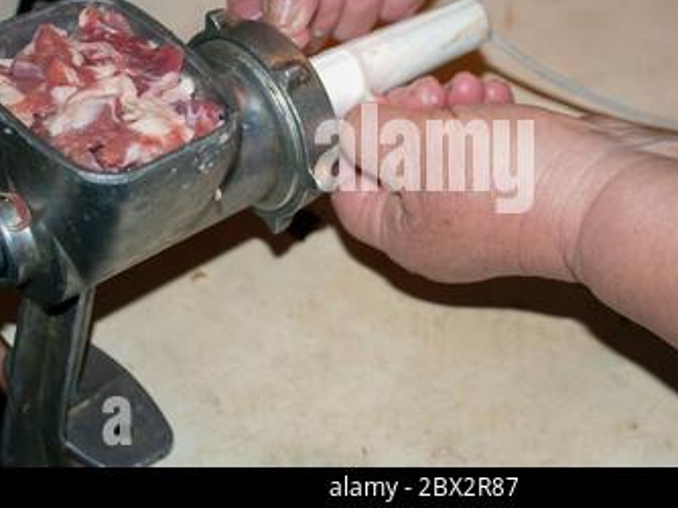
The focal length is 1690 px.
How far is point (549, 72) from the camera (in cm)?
90.8
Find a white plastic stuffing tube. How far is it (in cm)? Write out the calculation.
Pixel: (400, 53)
Edges: (325, 86), (486, 15)
Size in pixels = √((486 - 325)² + (86 - 15)²) = 176 px
Actual size ≈ 7.8 cm
Depth = focal length · actual size / size in pixels = 1690 · 7.8 / 176 = 74.9 cm
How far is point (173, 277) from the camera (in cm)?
80.4
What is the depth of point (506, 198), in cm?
73.5
